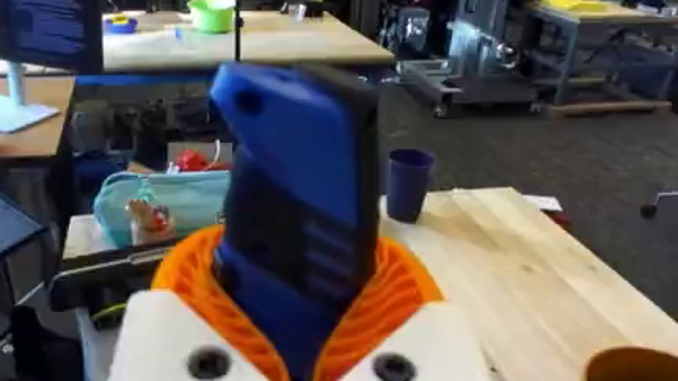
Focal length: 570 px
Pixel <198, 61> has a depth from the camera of 86.9 inches.
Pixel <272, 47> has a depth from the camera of 99.6 inches.
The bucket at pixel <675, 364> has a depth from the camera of 21.8 inches.
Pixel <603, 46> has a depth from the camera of 197.0 inches.
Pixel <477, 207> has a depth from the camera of 41.1 inches.
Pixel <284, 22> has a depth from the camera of 119.6 inches.
